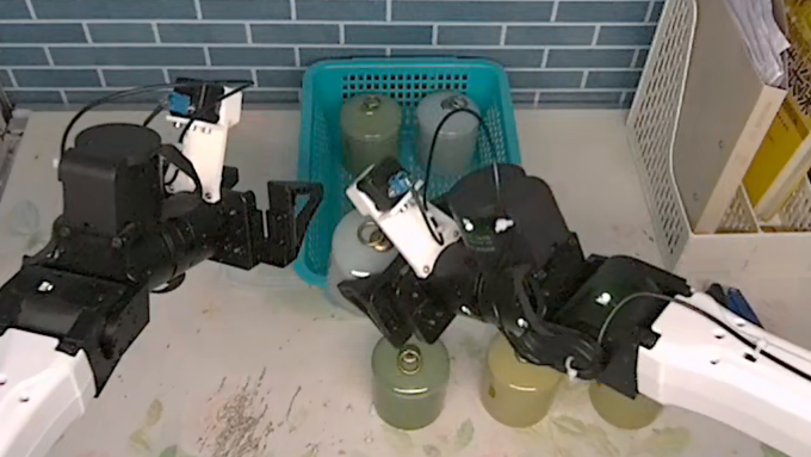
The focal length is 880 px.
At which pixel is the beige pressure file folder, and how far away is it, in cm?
(730, 102), 84.4 cm
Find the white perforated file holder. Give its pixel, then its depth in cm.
(785, 115), 101.6 cm
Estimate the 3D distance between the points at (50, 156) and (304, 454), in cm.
54.9
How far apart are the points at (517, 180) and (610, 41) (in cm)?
65.0
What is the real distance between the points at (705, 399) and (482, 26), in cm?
72.2
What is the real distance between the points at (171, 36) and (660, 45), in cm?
63.6
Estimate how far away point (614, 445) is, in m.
0.929
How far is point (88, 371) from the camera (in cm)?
54.1
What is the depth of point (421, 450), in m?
0.923
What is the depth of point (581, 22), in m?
1.161
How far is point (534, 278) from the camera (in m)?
0.585
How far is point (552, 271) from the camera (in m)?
0.594
